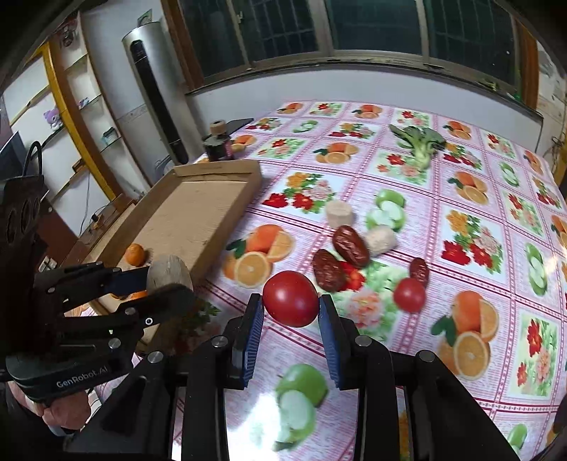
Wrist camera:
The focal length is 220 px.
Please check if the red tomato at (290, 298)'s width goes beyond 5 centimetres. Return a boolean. false
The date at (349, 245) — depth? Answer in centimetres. 20.5 centimetres
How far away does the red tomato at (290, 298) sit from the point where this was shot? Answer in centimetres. 10.9 centimetres
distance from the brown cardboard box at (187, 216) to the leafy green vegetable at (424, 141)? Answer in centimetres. 43.8 centimetres
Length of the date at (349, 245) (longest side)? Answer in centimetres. 4.6 centimetres
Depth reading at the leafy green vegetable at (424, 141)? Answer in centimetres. 31.8 centimetres
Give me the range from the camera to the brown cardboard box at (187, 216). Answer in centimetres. 31.6 centimetres
